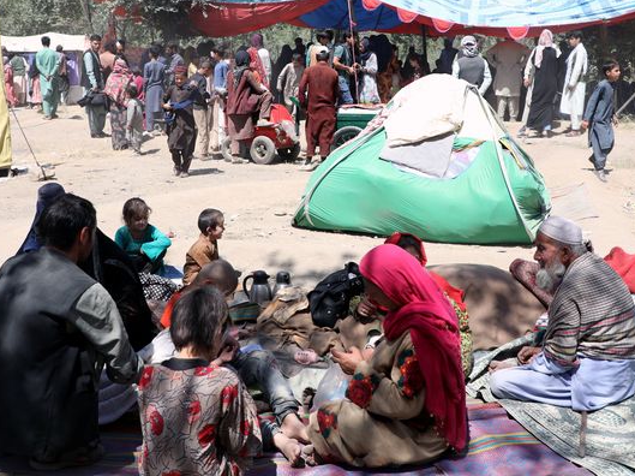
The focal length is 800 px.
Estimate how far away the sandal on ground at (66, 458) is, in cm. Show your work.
Edge pixels: (30, 466), (101, 446)
Real span ~ 28.9 cm
Apparent span = sqrt((101 - 30)**2 + (466 - 446)**2) = 74 px
Depth = focal length * real span / apparent span = 800 * 28.9 / 74 = 312.4 cm
